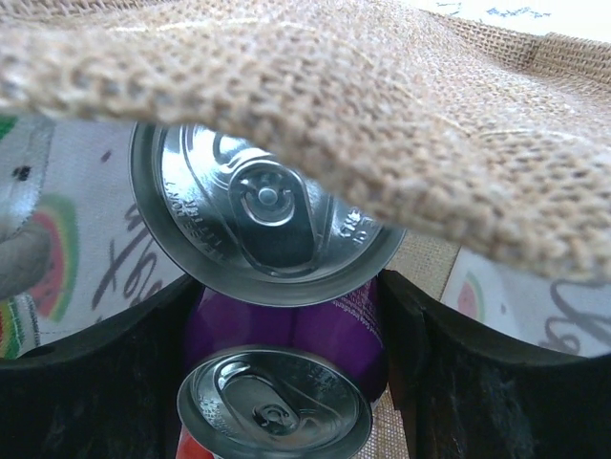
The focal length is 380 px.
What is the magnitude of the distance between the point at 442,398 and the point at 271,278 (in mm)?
46

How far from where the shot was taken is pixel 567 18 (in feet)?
0.476

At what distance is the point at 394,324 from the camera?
12.0cm

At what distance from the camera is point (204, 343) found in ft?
0.304

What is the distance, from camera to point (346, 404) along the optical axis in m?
0.096

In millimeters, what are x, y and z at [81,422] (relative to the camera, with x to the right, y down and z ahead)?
(-39, 33, 65)

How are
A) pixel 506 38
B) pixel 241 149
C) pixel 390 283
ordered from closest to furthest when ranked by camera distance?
pixel 241 149, pixel 390 283, pixel 506 38

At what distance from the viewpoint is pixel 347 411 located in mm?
98

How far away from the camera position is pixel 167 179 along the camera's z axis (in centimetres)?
7.3

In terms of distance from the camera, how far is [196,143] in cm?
6.8

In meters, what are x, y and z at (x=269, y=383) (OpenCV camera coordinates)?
(-0.009, 0.038, 0.094)

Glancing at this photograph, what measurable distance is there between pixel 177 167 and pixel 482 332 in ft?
0.245

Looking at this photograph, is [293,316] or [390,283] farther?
[390,283]

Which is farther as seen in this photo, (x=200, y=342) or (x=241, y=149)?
(x=200, y=342)

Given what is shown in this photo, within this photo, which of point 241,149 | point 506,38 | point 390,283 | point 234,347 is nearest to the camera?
point 241,149

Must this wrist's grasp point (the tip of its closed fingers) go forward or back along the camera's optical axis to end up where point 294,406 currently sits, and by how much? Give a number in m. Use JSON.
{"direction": "back", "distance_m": 0.052}

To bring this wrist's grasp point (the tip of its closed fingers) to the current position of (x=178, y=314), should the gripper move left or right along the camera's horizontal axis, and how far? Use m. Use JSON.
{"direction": "left", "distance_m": 0.033}

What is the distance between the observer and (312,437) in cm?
10.3

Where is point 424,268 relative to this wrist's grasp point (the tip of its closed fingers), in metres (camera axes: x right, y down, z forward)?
(0.070, 0.002, 0.055)

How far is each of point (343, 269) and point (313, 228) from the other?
12 mm

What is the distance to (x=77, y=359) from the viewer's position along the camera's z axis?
6.8 centimetres

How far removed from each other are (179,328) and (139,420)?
0.030m

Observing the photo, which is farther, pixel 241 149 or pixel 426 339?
pixel 426 339

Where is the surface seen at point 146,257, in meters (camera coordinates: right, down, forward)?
(-0.054, 0.009, 0.126)

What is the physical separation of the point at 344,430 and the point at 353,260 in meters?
0.054

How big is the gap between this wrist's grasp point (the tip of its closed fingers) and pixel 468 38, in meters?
0.121
